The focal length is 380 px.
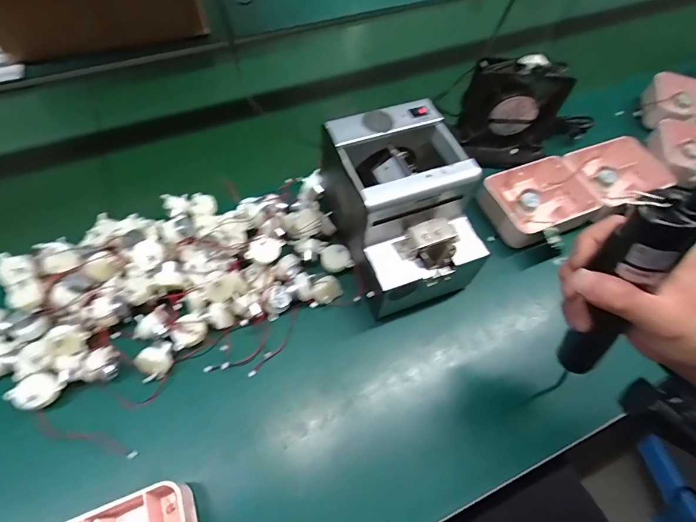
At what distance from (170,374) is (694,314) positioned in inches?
17.69

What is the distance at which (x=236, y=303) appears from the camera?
41.9 centimetres

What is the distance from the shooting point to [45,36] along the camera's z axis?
656mm

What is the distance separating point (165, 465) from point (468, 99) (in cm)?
56.9

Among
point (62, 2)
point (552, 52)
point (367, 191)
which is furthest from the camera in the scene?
point (552, 52)

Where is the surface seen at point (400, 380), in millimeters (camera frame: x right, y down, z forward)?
(57, 130, 418)

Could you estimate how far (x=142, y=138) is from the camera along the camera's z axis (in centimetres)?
66.6

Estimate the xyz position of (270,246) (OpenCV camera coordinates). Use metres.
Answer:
(-0.088, -0.016, 0.434)

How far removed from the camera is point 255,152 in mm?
698

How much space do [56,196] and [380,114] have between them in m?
0.56

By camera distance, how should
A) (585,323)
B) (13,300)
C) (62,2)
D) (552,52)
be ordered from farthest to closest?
(552,52) > (62,2) > (13,300) > (585,323)

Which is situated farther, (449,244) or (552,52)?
(552,52)

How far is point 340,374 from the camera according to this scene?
0.42 m

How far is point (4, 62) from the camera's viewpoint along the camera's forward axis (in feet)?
2.19

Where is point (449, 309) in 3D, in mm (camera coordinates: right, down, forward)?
(119, 57, 450)

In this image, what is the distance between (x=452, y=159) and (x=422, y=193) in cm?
7.3

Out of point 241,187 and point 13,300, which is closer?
point 13,300

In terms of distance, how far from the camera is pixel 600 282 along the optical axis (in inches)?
9.89

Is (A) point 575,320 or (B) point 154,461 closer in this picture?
(A) point 575,320

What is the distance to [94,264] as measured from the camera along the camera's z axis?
1.382 feet

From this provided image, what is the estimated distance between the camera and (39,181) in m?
0.62

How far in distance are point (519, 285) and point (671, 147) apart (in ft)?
1.08

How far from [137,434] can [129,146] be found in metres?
0.50
